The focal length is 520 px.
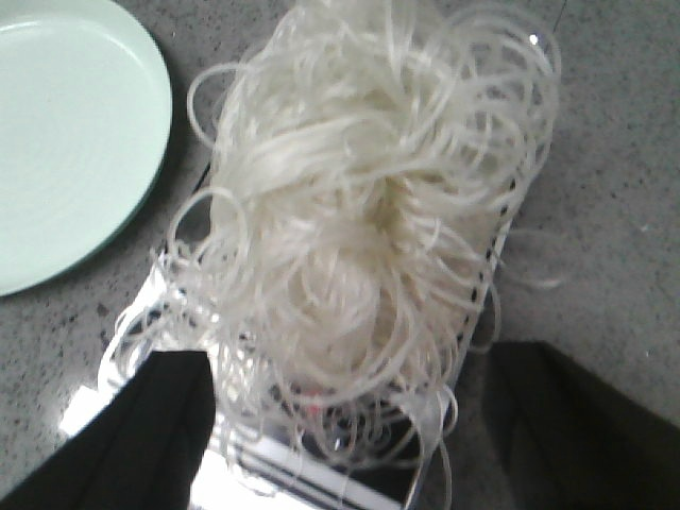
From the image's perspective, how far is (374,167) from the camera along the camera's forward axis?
0.180 m

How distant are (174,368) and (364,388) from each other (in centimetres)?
10.9

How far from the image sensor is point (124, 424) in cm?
8.2

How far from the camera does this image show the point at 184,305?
24.1 centimetres

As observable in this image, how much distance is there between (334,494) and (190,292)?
10.7 cm

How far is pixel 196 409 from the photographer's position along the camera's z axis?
9.4cm

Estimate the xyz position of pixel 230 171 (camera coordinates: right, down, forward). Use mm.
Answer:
(-39, -26, 193)

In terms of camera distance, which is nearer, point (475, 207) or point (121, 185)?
point (475, 207)

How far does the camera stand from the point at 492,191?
0.211 metres

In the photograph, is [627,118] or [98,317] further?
[627,118]

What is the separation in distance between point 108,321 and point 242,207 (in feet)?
0.406

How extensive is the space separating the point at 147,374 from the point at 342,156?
0.105m

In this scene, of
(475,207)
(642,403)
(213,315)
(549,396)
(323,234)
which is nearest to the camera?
(549,396)

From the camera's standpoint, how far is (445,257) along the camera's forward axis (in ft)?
0.702

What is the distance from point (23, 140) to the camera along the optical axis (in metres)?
0.292

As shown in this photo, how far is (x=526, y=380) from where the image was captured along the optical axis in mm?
93

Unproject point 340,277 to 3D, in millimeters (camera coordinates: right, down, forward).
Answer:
(1, 12, 179)

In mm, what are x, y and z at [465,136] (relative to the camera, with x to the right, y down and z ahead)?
(45, -37, 183)

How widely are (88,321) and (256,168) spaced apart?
0.141m

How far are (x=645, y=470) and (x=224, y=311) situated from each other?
0.160 m

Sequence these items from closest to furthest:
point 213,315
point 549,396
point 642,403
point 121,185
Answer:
1. point 549,396
2. point 213,315
3. point 642,403
4. point 121,185

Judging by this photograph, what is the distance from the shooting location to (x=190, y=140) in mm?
294

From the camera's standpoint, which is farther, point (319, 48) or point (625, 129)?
point (625, 129)
